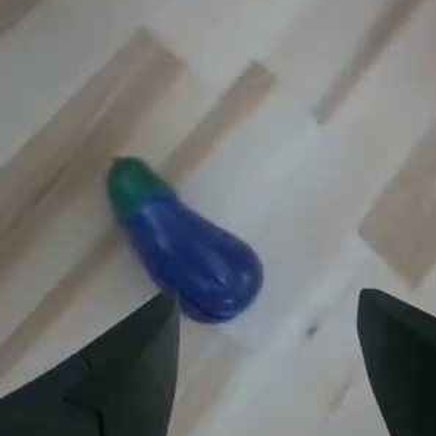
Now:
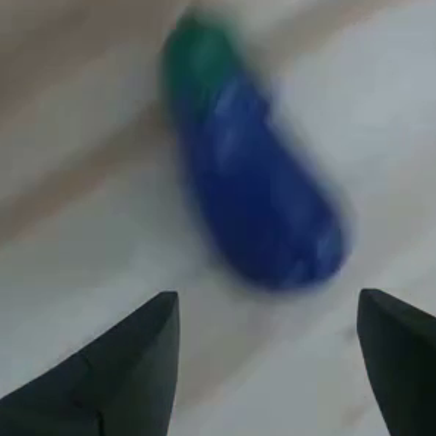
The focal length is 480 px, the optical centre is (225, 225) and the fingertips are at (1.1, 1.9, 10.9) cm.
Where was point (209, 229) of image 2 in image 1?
[169, 292]
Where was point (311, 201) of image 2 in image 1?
[225, 255]
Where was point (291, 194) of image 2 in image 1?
[206, 256]
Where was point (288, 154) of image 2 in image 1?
[198, 228]
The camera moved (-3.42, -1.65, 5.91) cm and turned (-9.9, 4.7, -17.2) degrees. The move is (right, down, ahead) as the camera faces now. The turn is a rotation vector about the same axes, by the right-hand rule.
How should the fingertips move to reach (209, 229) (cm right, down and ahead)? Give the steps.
Match in image 1: (169, 292)
Lens distortion: small
Without the rotation = (169, 292) rotated by (9.9, -4.7, 17.2) degrees = (124, 185)
Parallax in x = 124 - 209 = -85 px
Pixels from centre = 124 - 225 = -101 px
Depth = (focal length * move right - pixels from centre * move ahead) / parallax = (480 * (-3.42) - (-101) * 5.91) / (-85) = (-1641.6 - (-596.91)) / (-85) = -1044.69 / (-85) = 12.3 cm
Right of the camera = (x - centre x) * depth / focal length = (209 - 225) * 12.3 / 480 = -0.4 cm
Down from the camera = (y - centre y) * depth / focal length = (229 - 225) * 12.3 / 480 = 0.1 cm
Offset = (right, down, depth) - fingertips = (-0.4, 0.1, 12.3) - (1.1, 1.9, 10.9) = (-1.5, -1.8, 1.4) cm
Between the fingers? no
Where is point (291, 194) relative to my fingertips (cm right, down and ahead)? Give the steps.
Match in image 1: (206, 256)
Lens distortion: small
Without the rotation = (206, 256) rotated by (9.9, -4.7, 17.2) degrees = (171, 161)
Parallax in x = 171 - 291 = -120 px
Pixels from centre = 171 - 225 = -54 px
Depth = (focal length * move right - pixels from centre * move ahead) / parallax = (480 * (-3.42) - (-54) * 5.91) / (-120) = (-1641.6 - (-319.14)) / (-120) = -1322.46 / (-120) = 11.0 cm
Right of the camera = (x - centre x) * depth / focal length = (291 - 225) * 11.0 / 480 = 1.5 cm
Down from the camera = (y - centre y) * depth / focal length = (194 - 225) * 11.0 / 480 = -0.7 cm
Offset = (right, down, depth) - fingertips = (1.5, -0.7, 11.0) - (1.1, 1.9, 10.9) = (0.4, -2.6, 0.1) cm
Between the fingers? no
